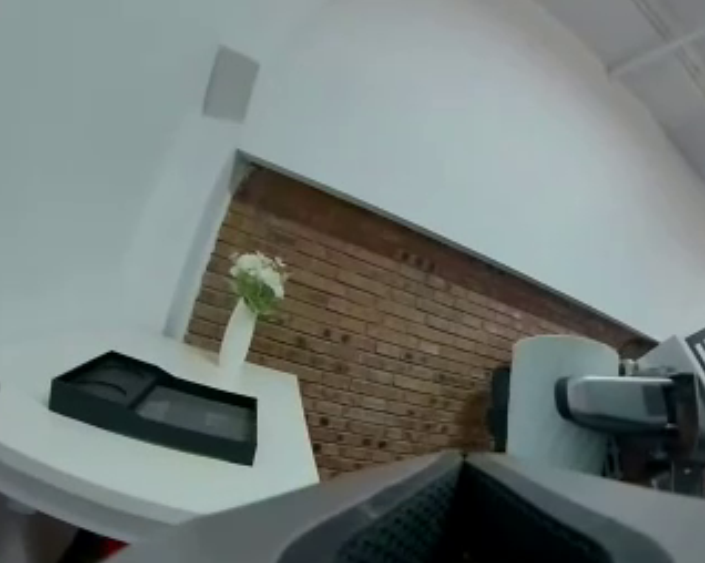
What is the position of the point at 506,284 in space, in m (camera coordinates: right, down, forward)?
(0.727, 0.012, 1.480)

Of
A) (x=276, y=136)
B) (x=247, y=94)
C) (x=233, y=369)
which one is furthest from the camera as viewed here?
(x=276, y=136)

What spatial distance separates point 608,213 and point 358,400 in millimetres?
1635

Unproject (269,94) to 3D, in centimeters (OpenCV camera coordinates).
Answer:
(-32.3, -65.9, 116.2)

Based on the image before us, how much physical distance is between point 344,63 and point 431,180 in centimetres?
57.4

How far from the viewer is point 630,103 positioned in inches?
62.02

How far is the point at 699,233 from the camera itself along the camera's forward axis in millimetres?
1723

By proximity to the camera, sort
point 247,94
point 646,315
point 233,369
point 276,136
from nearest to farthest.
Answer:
point 233,369, point 247,94, point 276,136, point 646,315

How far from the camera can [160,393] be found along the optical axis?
58.0 cm

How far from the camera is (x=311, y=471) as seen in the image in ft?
1.57

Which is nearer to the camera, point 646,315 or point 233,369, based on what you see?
point 233,369

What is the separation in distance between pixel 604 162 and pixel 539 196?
23.80 inches

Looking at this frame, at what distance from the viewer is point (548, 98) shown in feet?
4.63

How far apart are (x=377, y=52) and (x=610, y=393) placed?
4.870 ft

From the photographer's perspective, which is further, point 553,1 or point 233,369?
point 553,1

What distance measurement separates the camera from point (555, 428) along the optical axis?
157 mm

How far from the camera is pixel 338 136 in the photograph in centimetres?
120.9

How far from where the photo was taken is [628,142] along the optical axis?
1543 mm

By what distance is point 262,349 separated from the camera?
1.26 meters

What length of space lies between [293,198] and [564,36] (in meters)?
1.81

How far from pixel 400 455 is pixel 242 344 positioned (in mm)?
873

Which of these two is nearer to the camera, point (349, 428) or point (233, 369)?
point (233, 369)

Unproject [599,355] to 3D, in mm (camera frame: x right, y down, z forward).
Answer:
(150, 47, 165)
